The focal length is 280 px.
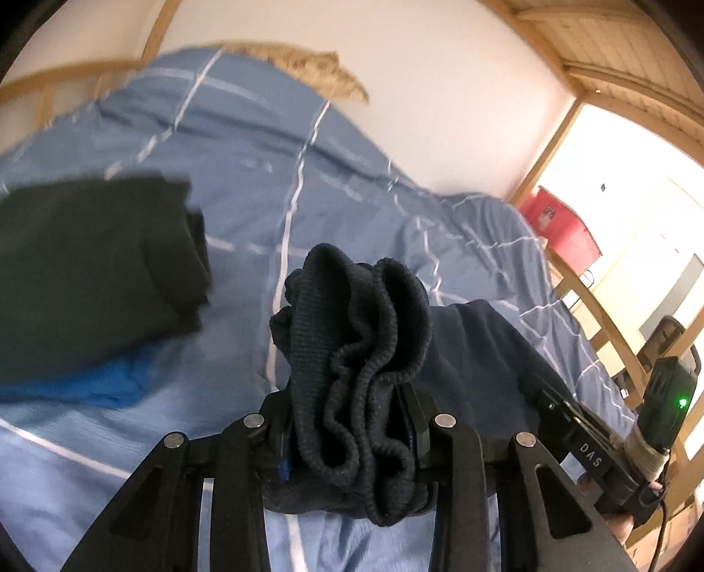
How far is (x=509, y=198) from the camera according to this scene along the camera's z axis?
4.174ft

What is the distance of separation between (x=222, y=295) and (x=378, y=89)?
1044 millimetres

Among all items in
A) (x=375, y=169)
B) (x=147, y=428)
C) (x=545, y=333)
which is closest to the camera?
(x=147, y=428)

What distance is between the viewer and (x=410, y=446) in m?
0.070

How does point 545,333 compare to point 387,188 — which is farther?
point 387,188

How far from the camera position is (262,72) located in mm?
504

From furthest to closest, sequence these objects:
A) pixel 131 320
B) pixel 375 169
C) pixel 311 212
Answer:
pixel 375 169 > pixel 311 212 > pixel 131 320

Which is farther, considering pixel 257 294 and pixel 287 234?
pixel 287 234

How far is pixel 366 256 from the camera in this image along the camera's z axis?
1.484ft

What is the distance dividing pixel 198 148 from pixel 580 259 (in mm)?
1651

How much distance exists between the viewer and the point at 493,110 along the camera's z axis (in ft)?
3.170

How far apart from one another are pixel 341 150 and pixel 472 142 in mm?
735

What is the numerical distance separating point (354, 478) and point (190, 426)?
0.532 feet

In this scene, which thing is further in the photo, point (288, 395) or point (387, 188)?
point (387, 188)

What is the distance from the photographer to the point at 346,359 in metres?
0.091

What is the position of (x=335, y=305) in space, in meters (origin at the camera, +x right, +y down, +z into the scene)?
(-0.006, 0.007, 0.099)

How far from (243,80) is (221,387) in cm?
66.7

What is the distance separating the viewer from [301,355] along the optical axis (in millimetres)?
90

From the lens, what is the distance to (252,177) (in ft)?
1.458

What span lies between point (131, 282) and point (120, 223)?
0.045 m

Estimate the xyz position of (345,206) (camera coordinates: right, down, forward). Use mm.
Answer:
(-13, -157, 530)

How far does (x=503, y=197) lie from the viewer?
1265 mm

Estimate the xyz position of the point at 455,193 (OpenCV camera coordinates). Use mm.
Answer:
(506, -457, 1224)
